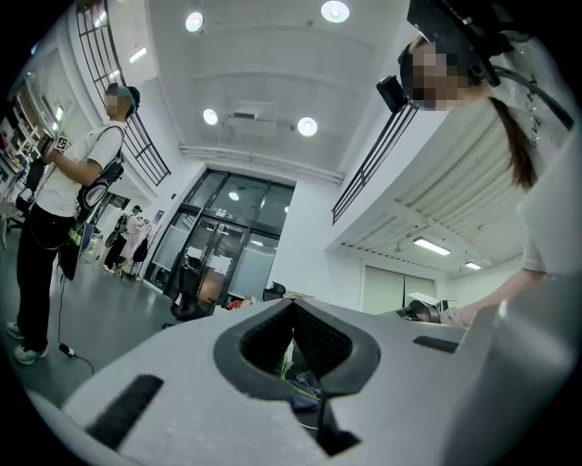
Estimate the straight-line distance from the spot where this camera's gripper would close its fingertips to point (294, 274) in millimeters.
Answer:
3145

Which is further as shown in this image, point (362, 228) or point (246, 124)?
point (246, 124)

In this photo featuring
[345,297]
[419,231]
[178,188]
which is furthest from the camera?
[178,188]

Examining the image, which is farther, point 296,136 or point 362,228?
point 296,136

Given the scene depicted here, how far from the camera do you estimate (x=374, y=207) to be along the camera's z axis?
1.843 meters

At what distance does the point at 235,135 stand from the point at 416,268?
7446 mm

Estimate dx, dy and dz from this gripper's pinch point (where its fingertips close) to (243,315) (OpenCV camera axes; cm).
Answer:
(-3.7, -0.2, -3.5)

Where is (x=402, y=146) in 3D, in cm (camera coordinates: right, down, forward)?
(131.8, -102.3, 120.4)

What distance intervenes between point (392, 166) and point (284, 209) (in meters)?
3.101

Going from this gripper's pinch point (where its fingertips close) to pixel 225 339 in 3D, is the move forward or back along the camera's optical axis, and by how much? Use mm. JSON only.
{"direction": "back", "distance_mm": 60}

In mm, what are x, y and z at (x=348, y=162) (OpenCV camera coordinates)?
(1690, -2050, 3610)

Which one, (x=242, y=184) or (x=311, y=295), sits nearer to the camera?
(x=311, y=295)

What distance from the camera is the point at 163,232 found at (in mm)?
3179

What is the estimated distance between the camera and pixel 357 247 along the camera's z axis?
355.7 cm

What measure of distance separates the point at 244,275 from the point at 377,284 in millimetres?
3745

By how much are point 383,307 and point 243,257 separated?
4.192 m

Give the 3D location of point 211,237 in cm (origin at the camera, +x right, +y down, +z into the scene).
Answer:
(-220.0, 13.5, 348.8)

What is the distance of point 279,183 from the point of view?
14.829 ft

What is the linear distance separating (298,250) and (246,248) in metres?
1.362

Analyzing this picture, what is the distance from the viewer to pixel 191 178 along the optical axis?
3.785 meters

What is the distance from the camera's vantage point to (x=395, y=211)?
1.880 metres

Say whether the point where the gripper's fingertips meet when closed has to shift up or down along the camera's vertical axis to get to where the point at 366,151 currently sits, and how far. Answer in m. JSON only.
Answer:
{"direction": "up", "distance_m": 1.924}

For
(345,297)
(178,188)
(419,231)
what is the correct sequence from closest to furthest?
(419,231) → (345,297) → (178,188)

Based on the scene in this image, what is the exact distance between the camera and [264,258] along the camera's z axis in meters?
3.451

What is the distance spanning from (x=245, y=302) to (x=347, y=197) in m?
3.339

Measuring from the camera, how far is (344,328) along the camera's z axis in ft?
0.200

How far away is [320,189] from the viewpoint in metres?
4.190
